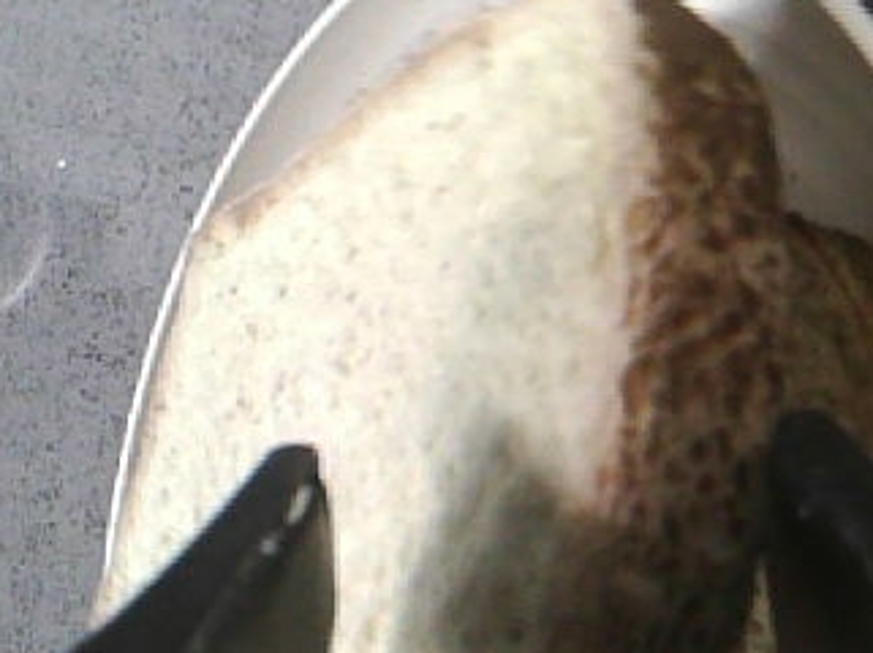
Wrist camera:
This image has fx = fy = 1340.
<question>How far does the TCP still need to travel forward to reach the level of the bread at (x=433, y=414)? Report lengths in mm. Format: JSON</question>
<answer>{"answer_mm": 24}</answer>
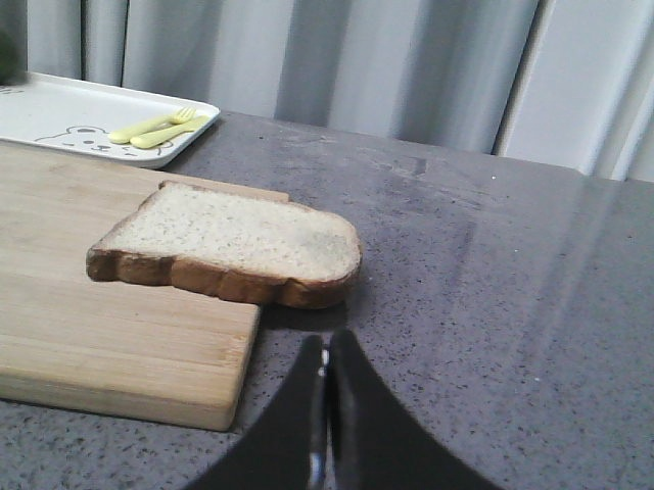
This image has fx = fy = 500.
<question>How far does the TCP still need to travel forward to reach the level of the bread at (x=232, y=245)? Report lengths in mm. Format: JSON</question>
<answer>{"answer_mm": 161}</answer>
